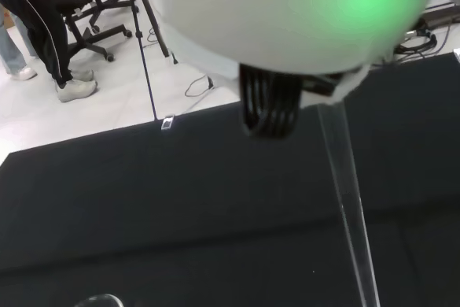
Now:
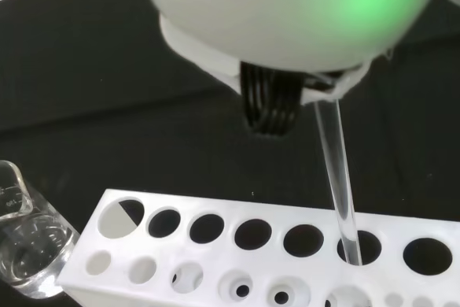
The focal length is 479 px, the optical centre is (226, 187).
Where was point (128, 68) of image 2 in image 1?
[191, 205]
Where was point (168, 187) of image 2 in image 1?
out of view
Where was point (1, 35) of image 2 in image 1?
[80, 170]
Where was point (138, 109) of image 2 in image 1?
[201, 243]
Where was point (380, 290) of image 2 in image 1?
out of view
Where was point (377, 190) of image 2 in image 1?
out of view
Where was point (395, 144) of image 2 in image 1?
[423, 288]
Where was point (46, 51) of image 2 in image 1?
[120, 186]
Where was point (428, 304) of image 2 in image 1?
out of view
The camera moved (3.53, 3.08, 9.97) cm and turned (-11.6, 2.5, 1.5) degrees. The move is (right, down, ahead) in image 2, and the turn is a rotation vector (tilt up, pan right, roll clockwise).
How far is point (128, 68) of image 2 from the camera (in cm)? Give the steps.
Match in image 1: (191, 205)
Lens distortion: small
With the camera's turn undone = (191, 205) rotated by (11.6, -2.5, -1.5) degrees = (168, 108)
Parallax in x = 168 − 128 = 40 px
Pixels from centre = 168 − 226 = -58 px
Depth = (focal length × move right − pixels from centre × move ahead) ÷ parallax = (479 × 3.53 − (-58) × 9.97) ÷ 40 = (1690.87 − (-578.26)) ÷ 40 = 2269.13 ÷ 40 = 56.7 cm
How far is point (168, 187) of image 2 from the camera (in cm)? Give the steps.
Match in image 1: out of view, so can't triangulate
Depth by eye ≈ 43.3 cm
